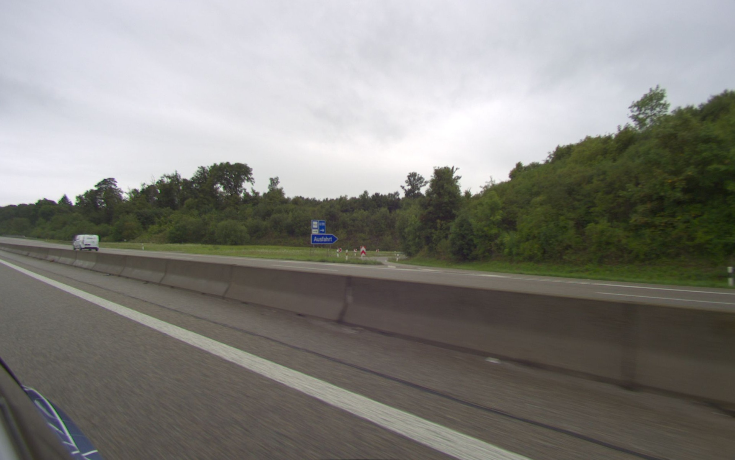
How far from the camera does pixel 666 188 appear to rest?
22.7 m

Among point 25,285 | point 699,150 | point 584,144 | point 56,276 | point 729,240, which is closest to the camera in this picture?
point 25,285

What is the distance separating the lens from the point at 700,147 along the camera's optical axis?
21976mm

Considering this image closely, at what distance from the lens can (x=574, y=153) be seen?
37719mm

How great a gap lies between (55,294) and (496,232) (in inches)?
1201

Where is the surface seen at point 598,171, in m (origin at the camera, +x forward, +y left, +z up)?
(30.17, -18.66, 4.40)

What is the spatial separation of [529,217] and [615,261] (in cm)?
753

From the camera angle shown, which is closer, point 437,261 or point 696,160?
point 696,160

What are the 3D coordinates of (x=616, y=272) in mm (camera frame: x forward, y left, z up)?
(23557, -15728, -2624)

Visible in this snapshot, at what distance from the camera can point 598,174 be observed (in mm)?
30201

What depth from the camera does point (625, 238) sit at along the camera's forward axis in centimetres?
2412

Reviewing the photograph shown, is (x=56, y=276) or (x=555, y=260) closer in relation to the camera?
(x=56, y=276)

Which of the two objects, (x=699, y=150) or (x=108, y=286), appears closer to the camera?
(x=108, y=286)

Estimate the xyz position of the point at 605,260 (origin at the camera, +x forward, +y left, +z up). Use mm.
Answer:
(24950, -15936, -2033)

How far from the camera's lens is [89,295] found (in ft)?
32.7

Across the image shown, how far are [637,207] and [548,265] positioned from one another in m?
6.58

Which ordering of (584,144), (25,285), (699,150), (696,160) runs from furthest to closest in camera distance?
(584,144)
(696,160)
(699,150)
(25,285)

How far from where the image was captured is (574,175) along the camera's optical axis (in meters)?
31.9

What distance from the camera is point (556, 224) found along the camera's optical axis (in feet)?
93.9

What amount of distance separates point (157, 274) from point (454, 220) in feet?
121

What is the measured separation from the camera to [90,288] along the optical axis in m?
11.1

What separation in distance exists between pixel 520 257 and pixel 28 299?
2944 cm

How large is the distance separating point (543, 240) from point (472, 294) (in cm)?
2013
